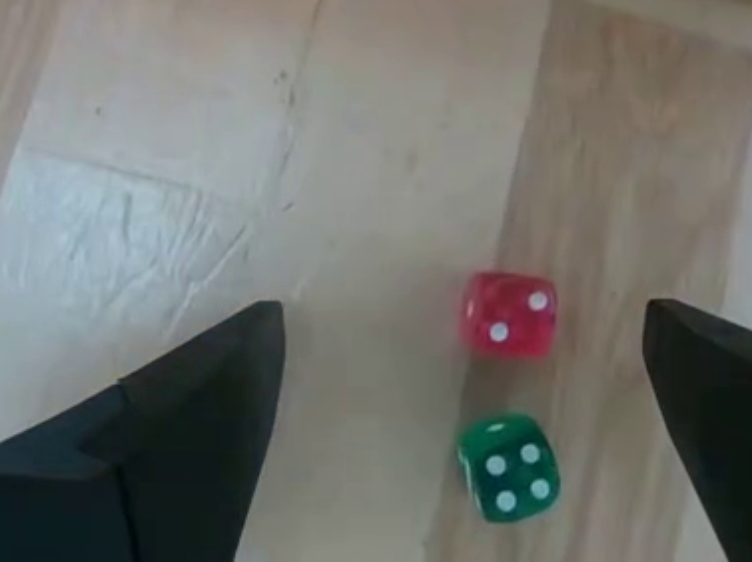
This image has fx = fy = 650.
Horizontal centring requires the tiny red die at 509,313 to move toward the left.
In image terms, the vertical direction the tiny green die at 509,467 must move to reach the tiny red die at 509,313 is up.
